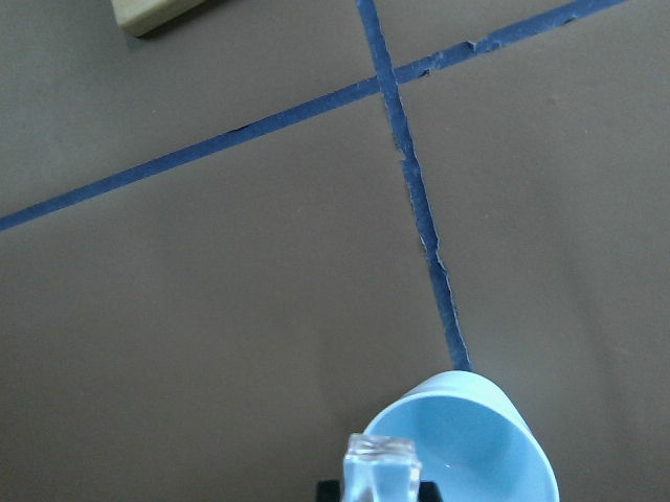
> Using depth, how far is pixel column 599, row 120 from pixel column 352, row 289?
approximately 156 mm
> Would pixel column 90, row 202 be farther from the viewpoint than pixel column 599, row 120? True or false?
true
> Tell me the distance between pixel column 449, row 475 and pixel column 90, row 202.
approximately 288 mm
